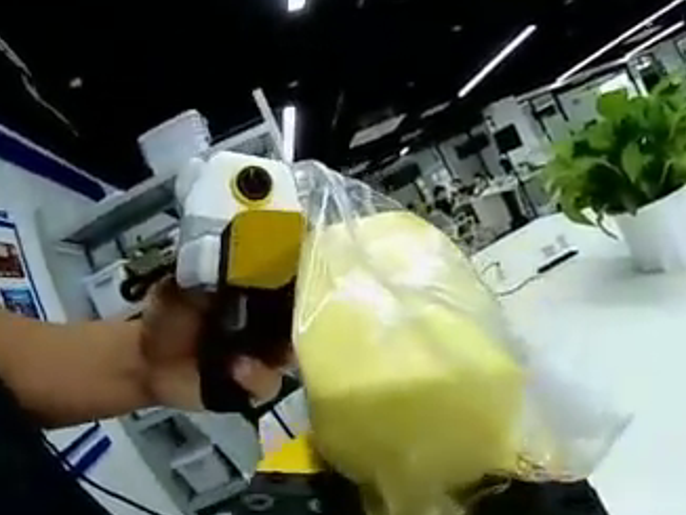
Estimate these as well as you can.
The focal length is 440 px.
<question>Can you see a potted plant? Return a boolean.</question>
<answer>True</answer>
